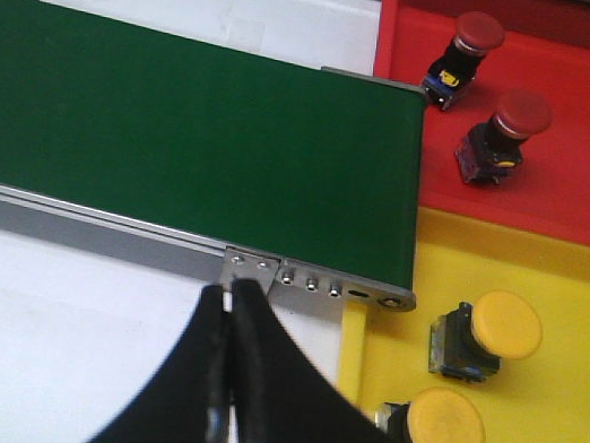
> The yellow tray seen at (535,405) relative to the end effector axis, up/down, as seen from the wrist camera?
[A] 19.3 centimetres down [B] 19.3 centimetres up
A
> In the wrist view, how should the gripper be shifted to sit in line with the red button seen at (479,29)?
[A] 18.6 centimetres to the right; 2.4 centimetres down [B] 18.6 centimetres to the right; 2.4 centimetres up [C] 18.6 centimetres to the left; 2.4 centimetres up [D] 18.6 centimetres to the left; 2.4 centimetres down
B
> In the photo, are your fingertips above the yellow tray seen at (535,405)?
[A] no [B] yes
B
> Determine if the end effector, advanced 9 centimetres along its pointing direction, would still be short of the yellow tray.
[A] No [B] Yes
B
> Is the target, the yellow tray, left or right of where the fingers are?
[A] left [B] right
B
